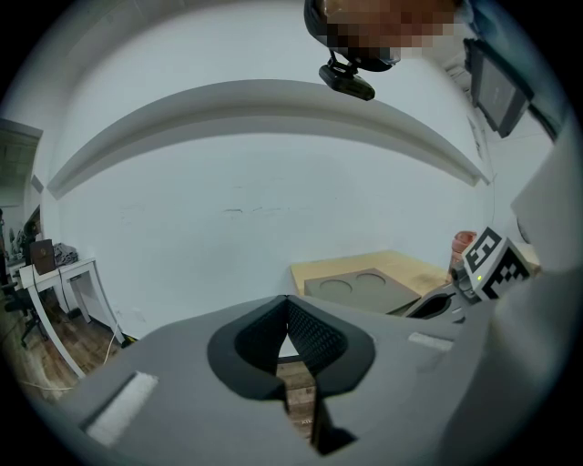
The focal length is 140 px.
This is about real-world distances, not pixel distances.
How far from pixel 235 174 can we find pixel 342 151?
0.537m

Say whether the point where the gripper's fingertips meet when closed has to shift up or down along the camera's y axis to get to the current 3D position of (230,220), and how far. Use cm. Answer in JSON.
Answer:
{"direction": "up", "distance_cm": 10.1}

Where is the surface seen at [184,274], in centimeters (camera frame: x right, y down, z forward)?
(-53.4, 21.6, 57.1)

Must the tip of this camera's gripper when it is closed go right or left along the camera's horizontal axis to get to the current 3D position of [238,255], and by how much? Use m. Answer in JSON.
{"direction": "left", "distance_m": 0.249}

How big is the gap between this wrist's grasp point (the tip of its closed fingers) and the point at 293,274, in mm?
453

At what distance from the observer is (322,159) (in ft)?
1.996

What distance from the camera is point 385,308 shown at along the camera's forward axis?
23.3 centimetres

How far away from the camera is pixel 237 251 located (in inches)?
23.52

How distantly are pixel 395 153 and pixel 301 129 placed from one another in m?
0.609

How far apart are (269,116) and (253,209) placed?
1.539 ft

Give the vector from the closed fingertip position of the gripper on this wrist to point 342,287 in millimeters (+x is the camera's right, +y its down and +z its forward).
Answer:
(128, 93, 223)

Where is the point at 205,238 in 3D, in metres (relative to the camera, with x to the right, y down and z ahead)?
(-0.393, 0.034, 0.571)

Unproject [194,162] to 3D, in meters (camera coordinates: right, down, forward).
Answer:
(-0.453, -0.325, 0.526)

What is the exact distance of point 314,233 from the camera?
0.639 metres

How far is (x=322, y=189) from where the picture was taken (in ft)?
2.044

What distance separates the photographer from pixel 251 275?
61.8 centimetres

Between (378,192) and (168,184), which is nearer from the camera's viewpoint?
(168,184)

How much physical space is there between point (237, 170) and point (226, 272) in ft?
1.555

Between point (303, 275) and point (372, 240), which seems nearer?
point (303, 275)

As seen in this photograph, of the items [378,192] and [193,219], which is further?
[378,192]

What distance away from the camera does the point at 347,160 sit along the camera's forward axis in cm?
62.5

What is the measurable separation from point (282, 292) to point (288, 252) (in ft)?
0.687

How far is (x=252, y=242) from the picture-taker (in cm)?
60.3

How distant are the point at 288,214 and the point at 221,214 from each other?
29.9 centimetres

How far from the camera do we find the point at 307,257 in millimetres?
646
